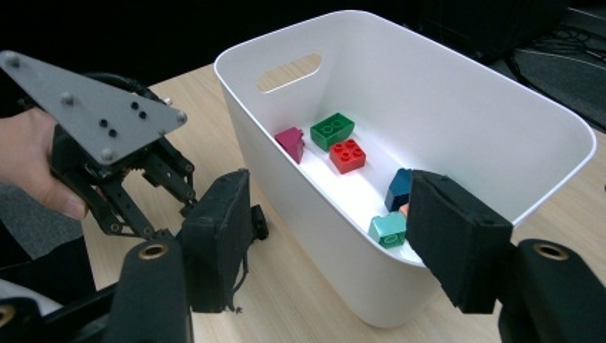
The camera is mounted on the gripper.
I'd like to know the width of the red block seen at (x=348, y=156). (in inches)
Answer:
1.4 inches.
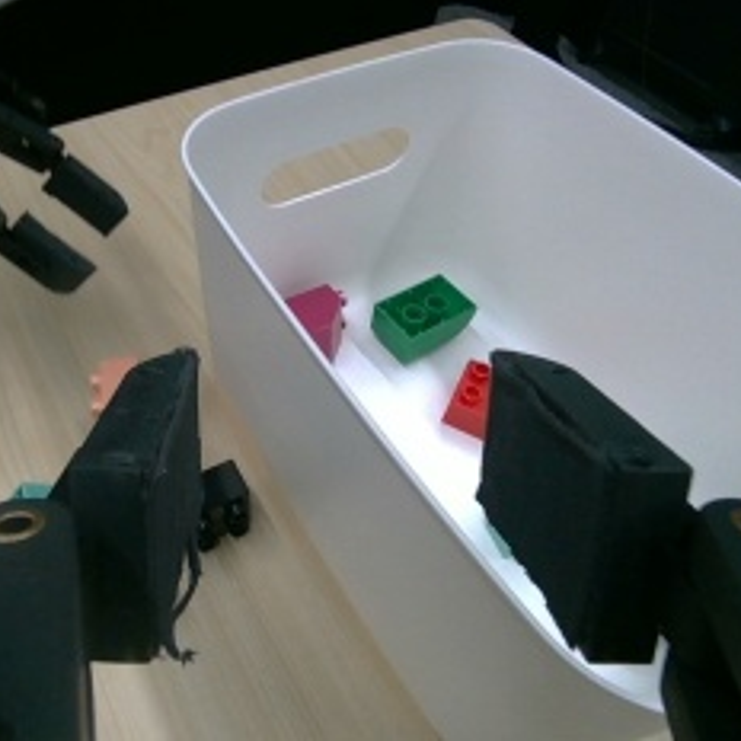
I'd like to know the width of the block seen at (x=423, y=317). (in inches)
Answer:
1.5 inches.
